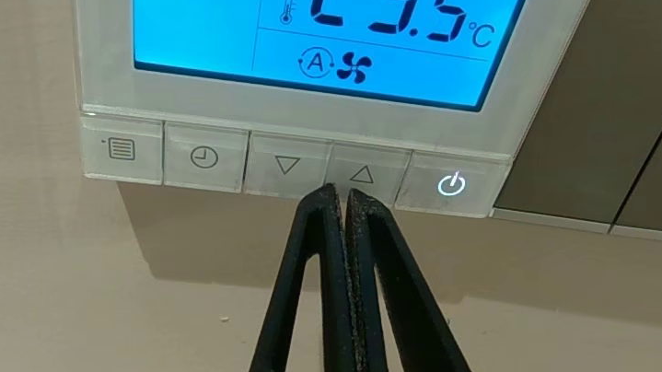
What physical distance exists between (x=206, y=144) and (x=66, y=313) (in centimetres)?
8.2

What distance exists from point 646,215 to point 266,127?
3.47 inches

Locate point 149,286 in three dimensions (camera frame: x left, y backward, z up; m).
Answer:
(0.050, -0.160, -0.028)

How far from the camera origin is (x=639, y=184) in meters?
0.133

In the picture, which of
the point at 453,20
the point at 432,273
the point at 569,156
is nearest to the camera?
the point at 453,20

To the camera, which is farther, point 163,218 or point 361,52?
point 163,218

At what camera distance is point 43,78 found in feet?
0.403

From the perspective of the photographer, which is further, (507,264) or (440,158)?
(507,264)

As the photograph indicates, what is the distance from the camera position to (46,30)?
0.117 meters

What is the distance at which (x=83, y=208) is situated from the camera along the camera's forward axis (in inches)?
5.63

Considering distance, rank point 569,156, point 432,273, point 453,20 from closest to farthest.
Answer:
1. point 453,20
2. point 569,156
3. point 432,273

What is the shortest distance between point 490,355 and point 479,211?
0.075 metres

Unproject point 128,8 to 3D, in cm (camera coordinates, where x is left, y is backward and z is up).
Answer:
(3.4, -10.0, 3.0)

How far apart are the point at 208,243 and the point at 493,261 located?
0.076 m

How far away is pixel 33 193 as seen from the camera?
0.139 m

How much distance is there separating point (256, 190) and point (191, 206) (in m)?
0.029

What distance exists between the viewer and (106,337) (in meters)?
0.170

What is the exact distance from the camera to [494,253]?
6.33 inches

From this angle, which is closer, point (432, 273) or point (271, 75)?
point (271, 75)

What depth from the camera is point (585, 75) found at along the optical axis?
0.390ft

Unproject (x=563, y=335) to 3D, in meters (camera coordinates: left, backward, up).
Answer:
(-0.071, -0.183, -0.046)

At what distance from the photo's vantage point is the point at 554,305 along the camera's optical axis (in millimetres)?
174

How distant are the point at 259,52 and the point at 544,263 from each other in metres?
0.101
